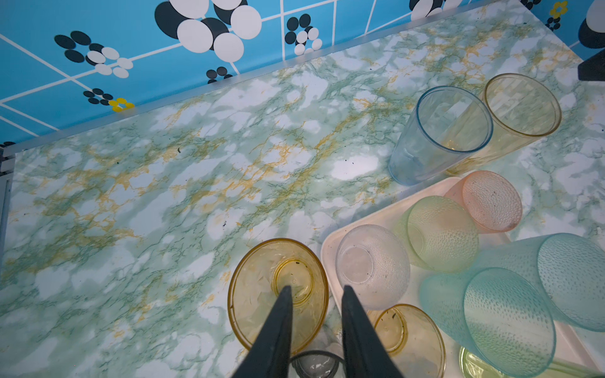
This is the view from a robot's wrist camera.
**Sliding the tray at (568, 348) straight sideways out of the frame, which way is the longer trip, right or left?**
left

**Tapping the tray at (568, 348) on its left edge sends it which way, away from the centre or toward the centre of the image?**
away from the centre

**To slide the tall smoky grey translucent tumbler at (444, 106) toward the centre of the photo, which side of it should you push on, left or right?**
right

